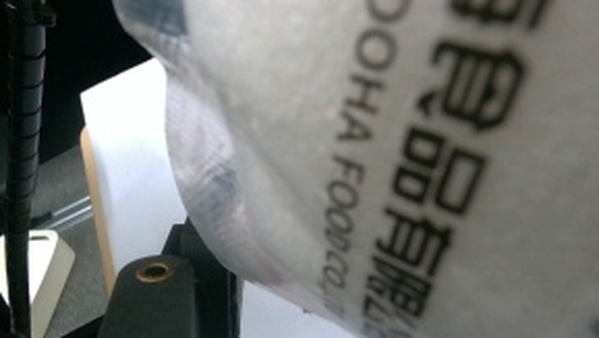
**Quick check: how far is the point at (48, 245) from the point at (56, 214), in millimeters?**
Approximately 178 mm

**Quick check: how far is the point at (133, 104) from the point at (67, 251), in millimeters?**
Approximately 952 mm

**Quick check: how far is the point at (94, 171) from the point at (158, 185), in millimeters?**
Approximately 62 mm

